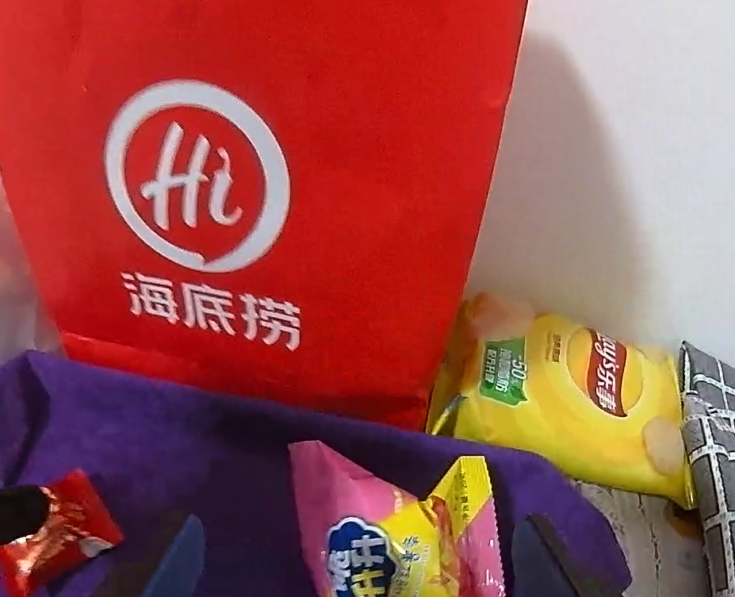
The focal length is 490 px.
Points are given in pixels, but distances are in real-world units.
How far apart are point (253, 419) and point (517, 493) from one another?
0.467 ft

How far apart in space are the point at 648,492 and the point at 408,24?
0.28 m

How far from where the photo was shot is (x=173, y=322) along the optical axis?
0.23m

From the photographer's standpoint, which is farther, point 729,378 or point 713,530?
point 729,378

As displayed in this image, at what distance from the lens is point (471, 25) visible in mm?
127

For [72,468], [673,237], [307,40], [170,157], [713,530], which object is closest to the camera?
[307,40]

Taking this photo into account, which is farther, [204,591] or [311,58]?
[204,591]

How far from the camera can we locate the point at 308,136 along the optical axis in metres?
0.16

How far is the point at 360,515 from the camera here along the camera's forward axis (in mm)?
173

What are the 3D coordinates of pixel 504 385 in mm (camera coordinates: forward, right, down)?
(258, 76, 46)

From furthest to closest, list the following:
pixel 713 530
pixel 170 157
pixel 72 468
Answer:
pixel 72 468 → pixel 713 530 → pixel 170 157

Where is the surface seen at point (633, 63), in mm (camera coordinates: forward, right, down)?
(235, 154, -147)

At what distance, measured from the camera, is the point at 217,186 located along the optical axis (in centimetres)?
18.1

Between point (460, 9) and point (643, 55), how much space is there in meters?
0.18

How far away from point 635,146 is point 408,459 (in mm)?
235

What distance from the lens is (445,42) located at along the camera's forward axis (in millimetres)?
133

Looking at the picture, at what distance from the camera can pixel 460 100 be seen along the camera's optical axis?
0.470 feet

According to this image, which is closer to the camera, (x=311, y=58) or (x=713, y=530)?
(x=311, y=58)

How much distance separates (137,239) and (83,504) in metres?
0.14

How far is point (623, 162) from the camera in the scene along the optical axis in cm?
27.1

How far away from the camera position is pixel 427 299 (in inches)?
7.64

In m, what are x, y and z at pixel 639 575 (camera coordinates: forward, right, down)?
(0.213, 0.158, 0.149)

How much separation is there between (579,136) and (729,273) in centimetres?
16.2
